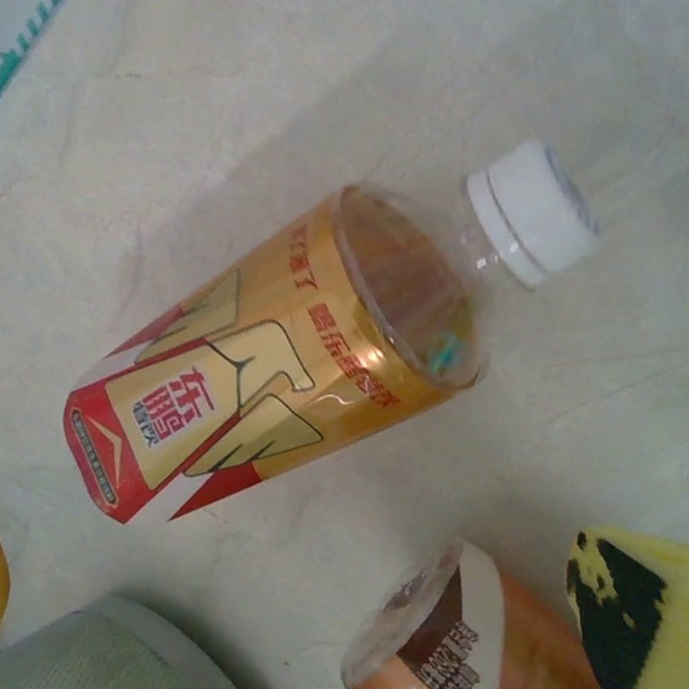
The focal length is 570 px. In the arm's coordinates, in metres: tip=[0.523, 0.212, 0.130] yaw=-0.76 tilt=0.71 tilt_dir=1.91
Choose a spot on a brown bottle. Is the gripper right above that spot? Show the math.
Brown bottle: at (498, 632)
Going straight down, the gripper lands at: (492, 411)
Error right in the picture ≈ 0.017 m
Error up in the picture ≈ -0.044 m
Picture right, in the arm's axes = (cos(yaw), sin(yaw)) = (cos(-0.76), sin(-0.76)) = (0.725, -0.689)
Picture up, in the arm's axes = (-sin(yaw), cos(yaw)) = (0.689, 0.725)
Move = error right · picture right + error up · picture up = 0.017 · (0.725, -0.689) + (-0.044) · (0.689, 0.725) = (-0.018, -0.044) m
New position = tip + move = (0.523, 0.212) + (-0.018, -0.044) = (0.505, 0.168) m
Distance to move = √((-0.018)² + (-0.044)²) = 0.048 m
Lined up (within 0.02 m)? 0.048 ≥ 0.02, so no
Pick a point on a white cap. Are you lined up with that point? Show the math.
White cap: at (528, 208)
Going straight down, the gripper lands at: (492, 411)
Error right in the picture ≈ 0.019 m
Error up in the picture ≈ 0.058 m
Picture right, in the arm's axes = (cos(yaw), sin(yaw)) = (cos(-0.76), sin(-0.76)) = (0.725, -0.689)
Picture up, in the arm's axes = (-sin(yaw), cos(yaw)) = (0.689, 0.725)
Move = error right · picture right + error up · picture up = 0.019 · (0.725, -0.689) + 0.058 · (0.689, 0.725) = (0.054, 0.029) m
New position = tip + move = (0.523, 0.212) + (0.054, 0.029) = (0.577, 0.241) m
Distance to move = √(0.054² + 0.029²) = 0.061 m
Lined up (within 0.02 m)? 0.061 ≥ 0.02, so no
